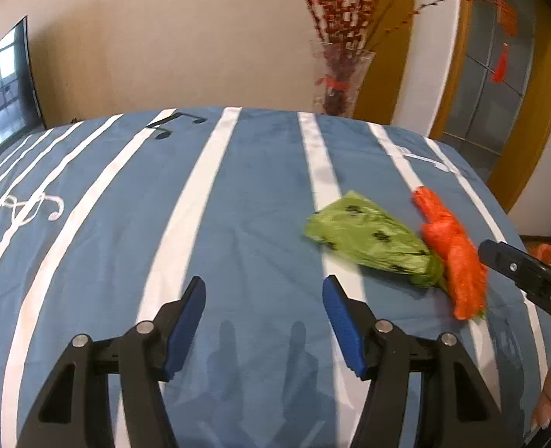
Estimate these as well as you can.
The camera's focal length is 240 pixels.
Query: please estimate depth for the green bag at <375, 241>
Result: roughly 0.176 m
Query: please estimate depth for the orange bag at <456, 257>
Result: roughly 0.155 m
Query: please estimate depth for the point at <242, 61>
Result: roughly 0.637 m
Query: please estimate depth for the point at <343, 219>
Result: roughly 0.199 m
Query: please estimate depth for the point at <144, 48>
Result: roughly 0.556 m
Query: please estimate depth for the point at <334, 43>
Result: roughly 0.340 m
